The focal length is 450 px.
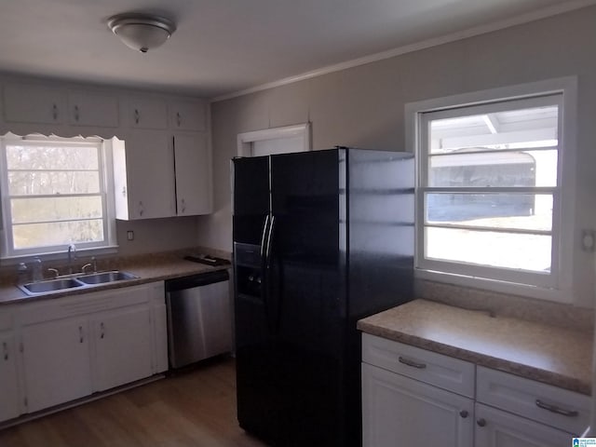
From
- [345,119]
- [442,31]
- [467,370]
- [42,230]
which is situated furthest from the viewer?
[42,230]

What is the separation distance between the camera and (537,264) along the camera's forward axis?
231cm

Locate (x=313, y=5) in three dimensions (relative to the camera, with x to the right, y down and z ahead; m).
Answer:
(0.07, -0.98, 1.99)

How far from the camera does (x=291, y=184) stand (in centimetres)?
240

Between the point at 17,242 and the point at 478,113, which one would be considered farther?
the point at 17,242

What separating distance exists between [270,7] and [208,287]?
2444 millimetres

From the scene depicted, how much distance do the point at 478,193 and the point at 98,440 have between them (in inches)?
108

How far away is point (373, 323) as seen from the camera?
2.24 meters

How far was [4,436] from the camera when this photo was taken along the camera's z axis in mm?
2857

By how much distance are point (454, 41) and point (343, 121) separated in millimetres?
886

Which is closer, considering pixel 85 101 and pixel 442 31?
pixel 442 31

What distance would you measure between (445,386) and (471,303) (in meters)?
0.68

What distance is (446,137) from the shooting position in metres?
2.65

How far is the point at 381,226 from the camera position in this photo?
2.44 meters

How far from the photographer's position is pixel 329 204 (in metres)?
2.22

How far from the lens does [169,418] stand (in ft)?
10.0

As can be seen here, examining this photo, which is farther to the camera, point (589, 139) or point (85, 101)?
point (85, 101)

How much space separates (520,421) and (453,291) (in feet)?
3.01

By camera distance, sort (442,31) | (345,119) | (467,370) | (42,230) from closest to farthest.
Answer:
(467,370)
(442,31)
(345,119)
(42,230)

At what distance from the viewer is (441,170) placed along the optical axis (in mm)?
2674

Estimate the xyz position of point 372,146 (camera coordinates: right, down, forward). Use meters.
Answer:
(0.49, -0.50, 2.93)

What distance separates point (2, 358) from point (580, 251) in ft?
11.2

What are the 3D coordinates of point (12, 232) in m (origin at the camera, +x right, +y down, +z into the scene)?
(-2.22, 0.07, 3.47)
